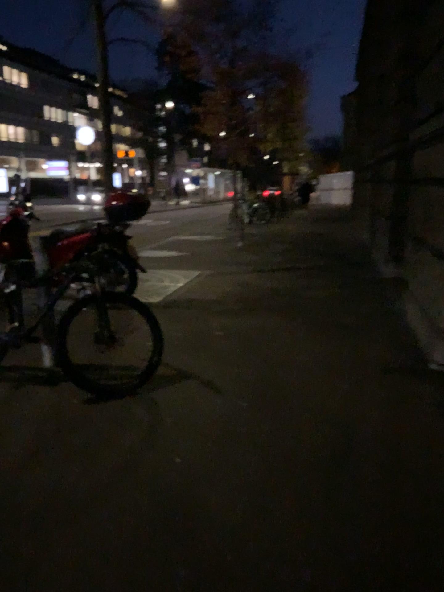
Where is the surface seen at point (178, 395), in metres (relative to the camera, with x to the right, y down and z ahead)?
(-0.27, 0.65, 3.06)

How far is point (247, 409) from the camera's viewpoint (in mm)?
2877

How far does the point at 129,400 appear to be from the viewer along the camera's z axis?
299 cm

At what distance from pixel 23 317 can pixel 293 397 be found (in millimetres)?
1893

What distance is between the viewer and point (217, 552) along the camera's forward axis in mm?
1780

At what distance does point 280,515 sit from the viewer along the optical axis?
1.98m

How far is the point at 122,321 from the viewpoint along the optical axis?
4180mm

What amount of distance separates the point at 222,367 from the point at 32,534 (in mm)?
1821

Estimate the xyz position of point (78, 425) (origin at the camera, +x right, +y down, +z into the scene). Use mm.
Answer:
(-770, 735, 2680)

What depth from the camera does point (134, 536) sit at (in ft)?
6.09

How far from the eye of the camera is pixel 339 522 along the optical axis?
193 centimetres

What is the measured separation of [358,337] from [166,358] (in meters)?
1.61

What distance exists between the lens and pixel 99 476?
222 centimetres

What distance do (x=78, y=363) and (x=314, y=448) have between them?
187 centimetres

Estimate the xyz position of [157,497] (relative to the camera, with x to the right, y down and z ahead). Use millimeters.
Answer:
(-268, 872, 2082)

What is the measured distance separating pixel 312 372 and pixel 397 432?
0.89 m

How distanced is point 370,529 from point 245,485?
21.3 inches

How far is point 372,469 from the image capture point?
228 cm
